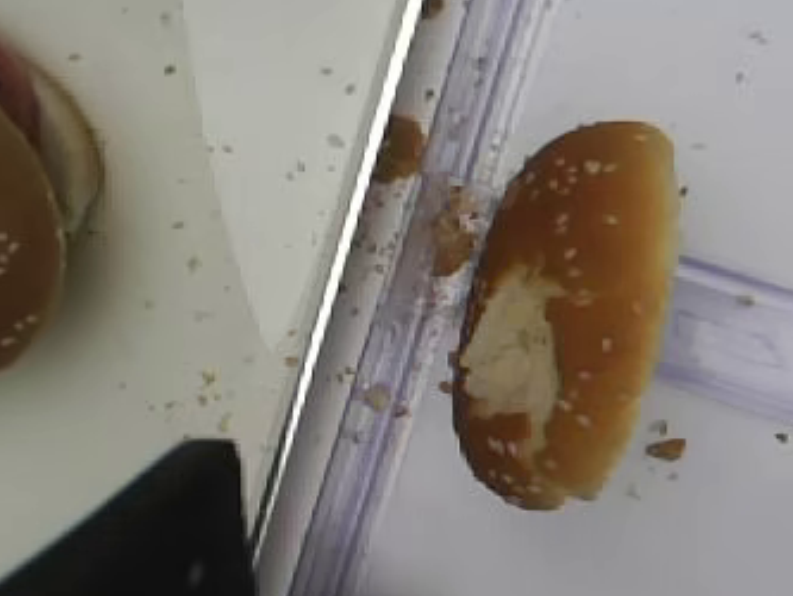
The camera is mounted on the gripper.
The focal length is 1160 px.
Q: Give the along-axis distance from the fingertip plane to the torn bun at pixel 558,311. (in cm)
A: 10.8cm.
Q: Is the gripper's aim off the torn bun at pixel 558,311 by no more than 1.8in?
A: Yes.
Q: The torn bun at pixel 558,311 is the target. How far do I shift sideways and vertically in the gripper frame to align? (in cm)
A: Left 0.2cm and down 2.8cm.
